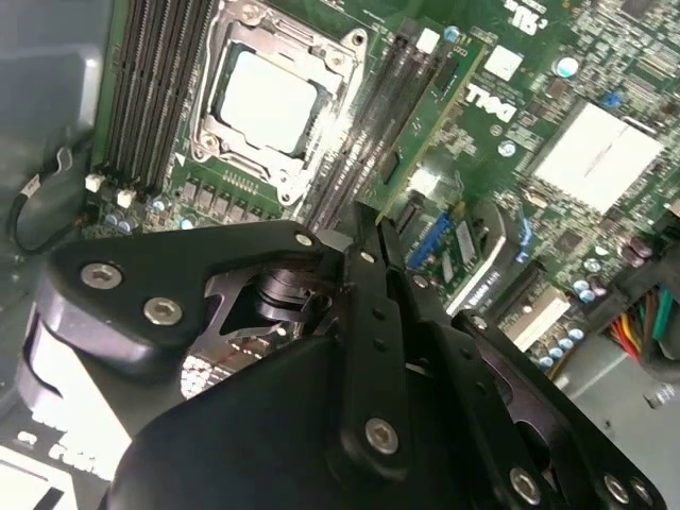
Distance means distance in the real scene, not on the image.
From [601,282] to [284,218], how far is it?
0.19 meters

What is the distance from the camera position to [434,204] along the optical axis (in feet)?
0.78

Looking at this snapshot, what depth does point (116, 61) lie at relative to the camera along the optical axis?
0.729 ft

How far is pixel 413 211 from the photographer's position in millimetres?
237

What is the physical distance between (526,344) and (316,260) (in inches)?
7.49

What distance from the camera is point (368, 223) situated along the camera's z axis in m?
0.15

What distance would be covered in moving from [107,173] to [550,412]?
25.4 centimetres

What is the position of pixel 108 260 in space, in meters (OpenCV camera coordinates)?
(-0.042, 0.002, 0.076)

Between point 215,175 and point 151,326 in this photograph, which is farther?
point 215,175

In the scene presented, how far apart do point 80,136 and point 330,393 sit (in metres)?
0.24

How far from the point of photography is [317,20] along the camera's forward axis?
200 millimetres

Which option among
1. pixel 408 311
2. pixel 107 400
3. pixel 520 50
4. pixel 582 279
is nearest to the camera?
pixel 107 400

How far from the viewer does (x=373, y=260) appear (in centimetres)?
13.2

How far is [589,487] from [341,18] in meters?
0.20

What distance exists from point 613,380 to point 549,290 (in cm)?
6.0

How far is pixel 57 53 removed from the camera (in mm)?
197

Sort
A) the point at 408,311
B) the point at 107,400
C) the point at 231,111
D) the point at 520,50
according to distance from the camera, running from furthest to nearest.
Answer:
1. the point at 231,111
2. the point at 520,50
3. the point at 408,311
4. the point at 107,400

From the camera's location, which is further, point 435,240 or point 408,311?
point 435,240

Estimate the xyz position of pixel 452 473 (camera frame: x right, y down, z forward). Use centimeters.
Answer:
(1.9, 3.8, 7.1)

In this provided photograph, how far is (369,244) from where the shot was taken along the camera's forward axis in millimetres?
138

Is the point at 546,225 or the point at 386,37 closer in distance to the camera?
the point at 386,37

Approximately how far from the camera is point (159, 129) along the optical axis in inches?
9.42

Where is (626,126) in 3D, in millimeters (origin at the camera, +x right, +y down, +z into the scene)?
(135, -59, 195)
